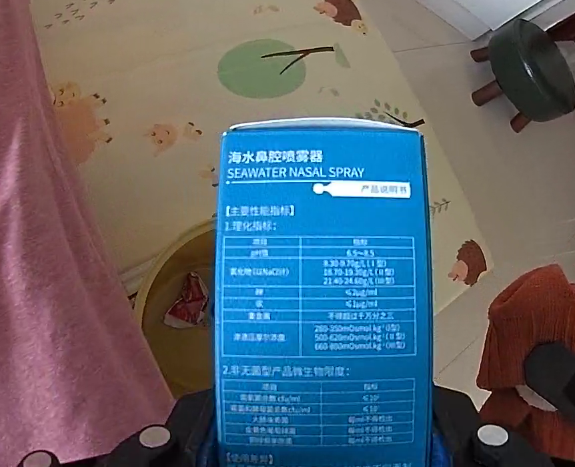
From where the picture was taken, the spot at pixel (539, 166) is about 125 centimetres away.
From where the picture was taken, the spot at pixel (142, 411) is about 21 centimetres away.
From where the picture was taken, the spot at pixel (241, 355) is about 8 centimetres away.
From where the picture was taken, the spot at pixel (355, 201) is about 9 centimetres away.
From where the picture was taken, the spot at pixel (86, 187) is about 68 centimetres away.
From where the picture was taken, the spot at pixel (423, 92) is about 107 centimetres away.
